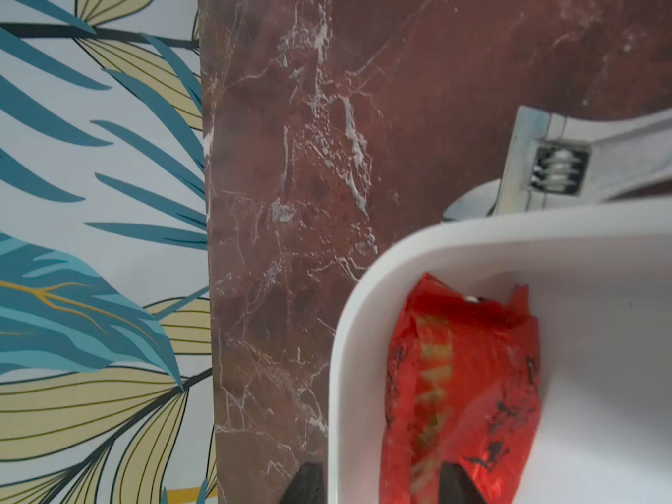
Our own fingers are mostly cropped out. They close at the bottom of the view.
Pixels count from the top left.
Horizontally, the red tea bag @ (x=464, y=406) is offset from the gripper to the right.
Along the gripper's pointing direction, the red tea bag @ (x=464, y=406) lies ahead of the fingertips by 1.6 cm.
